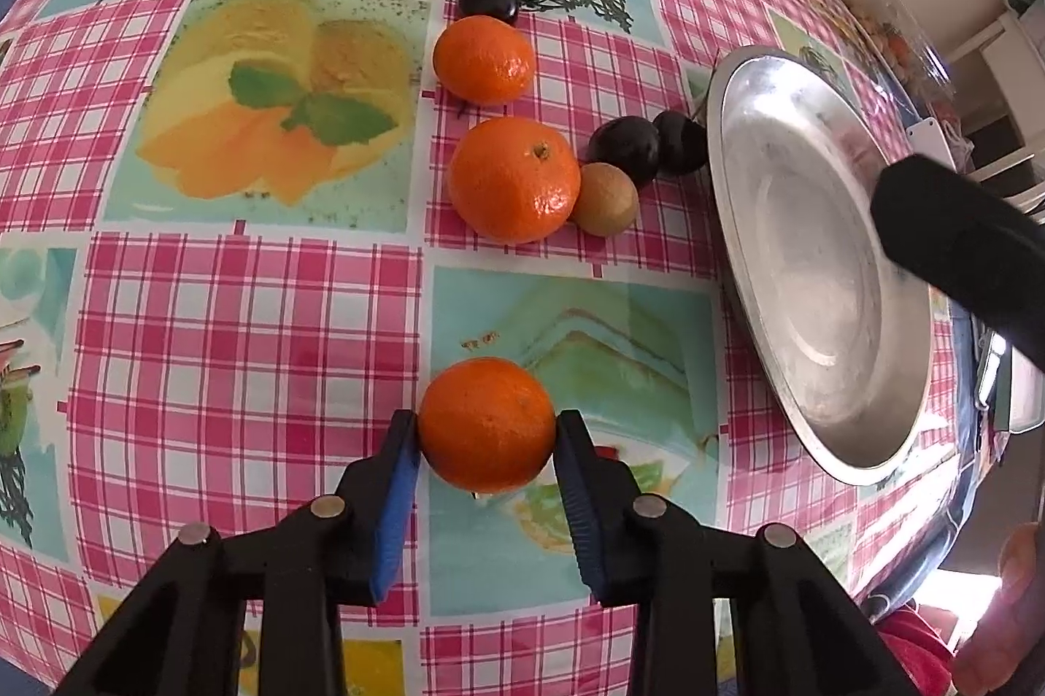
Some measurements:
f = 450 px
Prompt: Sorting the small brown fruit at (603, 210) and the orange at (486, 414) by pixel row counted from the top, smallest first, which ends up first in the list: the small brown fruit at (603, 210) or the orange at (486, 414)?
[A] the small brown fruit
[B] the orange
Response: [A] the small brown fruit

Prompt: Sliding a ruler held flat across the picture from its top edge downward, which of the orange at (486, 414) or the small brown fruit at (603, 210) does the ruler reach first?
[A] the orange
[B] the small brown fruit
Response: [B] the small brown fruit

